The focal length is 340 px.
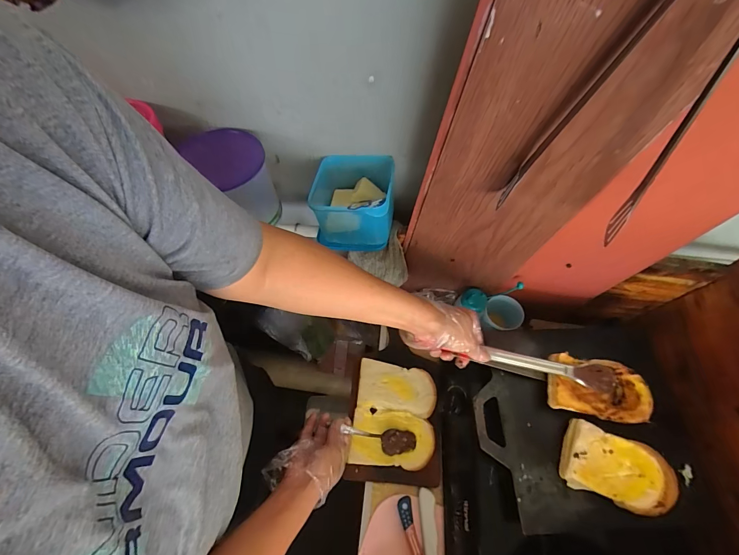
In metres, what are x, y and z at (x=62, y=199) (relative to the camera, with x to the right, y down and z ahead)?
(-0.172, -0.044, 0.192)

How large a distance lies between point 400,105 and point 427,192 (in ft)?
0.516

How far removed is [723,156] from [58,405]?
61.3cm

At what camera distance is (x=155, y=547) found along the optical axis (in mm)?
290

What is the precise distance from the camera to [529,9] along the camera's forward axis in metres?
0.262

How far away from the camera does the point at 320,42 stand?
37.9 cm

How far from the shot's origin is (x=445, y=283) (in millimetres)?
694

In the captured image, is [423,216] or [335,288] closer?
[335,288]

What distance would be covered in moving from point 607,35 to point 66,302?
42.1 centimetres

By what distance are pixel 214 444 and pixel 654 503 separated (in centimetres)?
57.7

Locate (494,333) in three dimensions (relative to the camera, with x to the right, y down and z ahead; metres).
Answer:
(0.230, 0.103, 0.633)

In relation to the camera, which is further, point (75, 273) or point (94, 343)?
point (94, 343)

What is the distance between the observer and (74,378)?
7.96 inches

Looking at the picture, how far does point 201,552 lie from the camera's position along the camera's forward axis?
1.100 ft

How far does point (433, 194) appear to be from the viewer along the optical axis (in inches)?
18.60

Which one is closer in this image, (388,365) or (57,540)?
(57,540)

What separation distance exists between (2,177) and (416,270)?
1.855 ft

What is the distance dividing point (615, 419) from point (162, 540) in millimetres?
606

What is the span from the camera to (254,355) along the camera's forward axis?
1.135 metres

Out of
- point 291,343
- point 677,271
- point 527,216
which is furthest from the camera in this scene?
point 291,343

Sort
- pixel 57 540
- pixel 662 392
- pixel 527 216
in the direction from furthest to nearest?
pixel 662 392 → pixel 527 216 → pixel 57 540

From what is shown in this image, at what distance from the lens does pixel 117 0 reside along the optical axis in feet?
1.503

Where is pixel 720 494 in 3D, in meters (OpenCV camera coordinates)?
(0.547, 0.338, 0.533)
